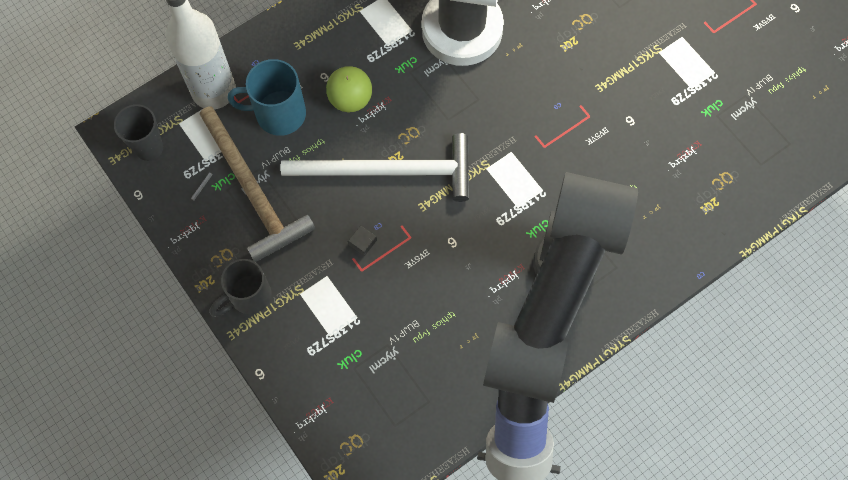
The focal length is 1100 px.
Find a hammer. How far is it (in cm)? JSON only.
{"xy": [393, 167], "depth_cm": 179.1}
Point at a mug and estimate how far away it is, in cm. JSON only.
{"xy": [243, 288], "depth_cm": 174.6}
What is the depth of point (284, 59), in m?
1.89
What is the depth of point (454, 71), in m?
1.88
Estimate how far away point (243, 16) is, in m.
2.68
